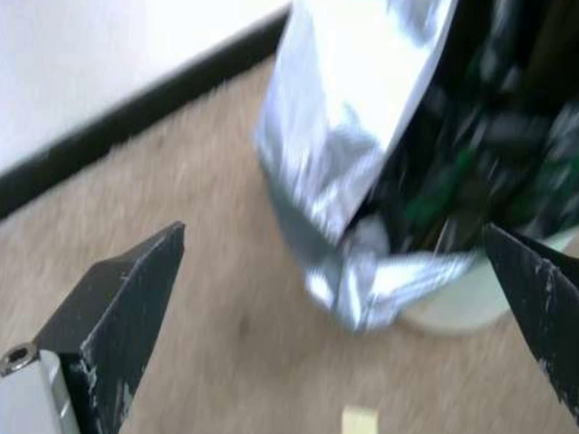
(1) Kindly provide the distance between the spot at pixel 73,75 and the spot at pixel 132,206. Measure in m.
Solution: 0.150 m
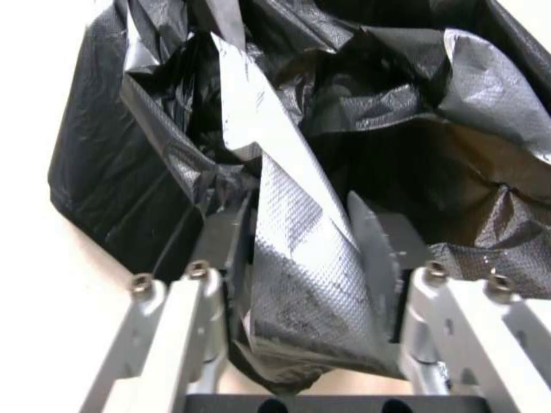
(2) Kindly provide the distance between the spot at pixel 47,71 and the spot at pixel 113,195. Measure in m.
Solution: 0.098 m
